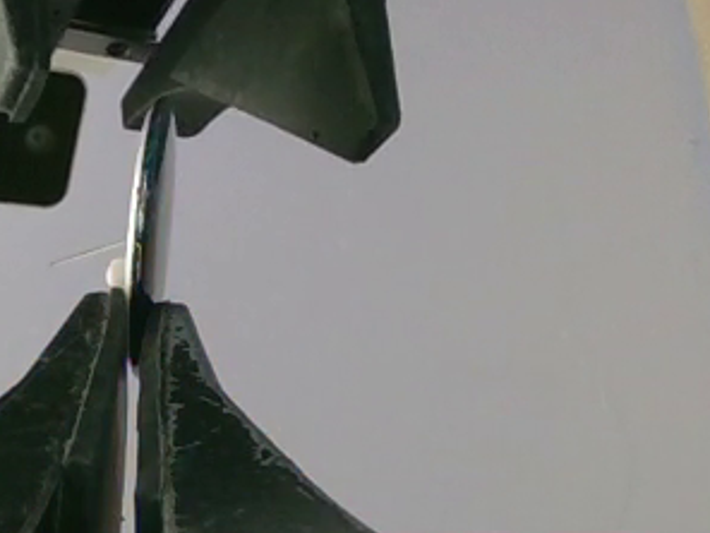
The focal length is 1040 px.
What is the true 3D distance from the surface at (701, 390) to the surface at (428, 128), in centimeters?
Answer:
Roughly 23.1 centimeters in a straight line.
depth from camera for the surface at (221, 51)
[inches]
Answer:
That's 8.2 inches.
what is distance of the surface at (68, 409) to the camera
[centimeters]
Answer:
Estimated at 9.9 centimeters.
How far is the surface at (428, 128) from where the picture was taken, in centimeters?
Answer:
The camera is 71.4 centimeters from the surface at (428, 128).
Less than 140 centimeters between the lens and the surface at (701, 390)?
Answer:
yes
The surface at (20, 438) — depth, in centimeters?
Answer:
It's roughly 9.1 centimeters from the lens.
